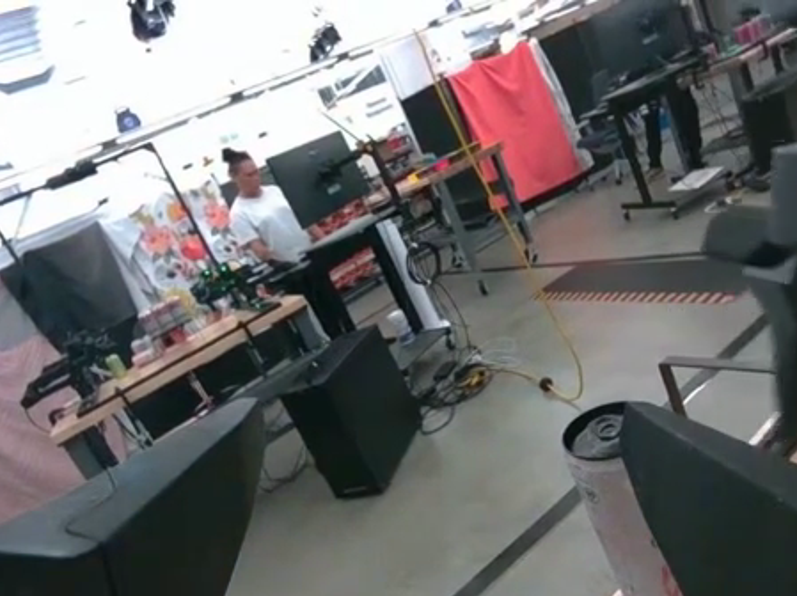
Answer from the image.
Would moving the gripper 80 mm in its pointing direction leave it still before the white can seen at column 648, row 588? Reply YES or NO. YES
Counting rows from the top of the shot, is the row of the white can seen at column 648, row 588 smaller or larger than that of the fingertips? The row number is larger for the white can seen at column 648, row 588.
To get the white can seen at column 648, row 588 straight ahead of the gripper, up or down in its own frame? You'd move down.
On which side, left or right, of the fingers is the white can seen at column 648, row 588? That's right.
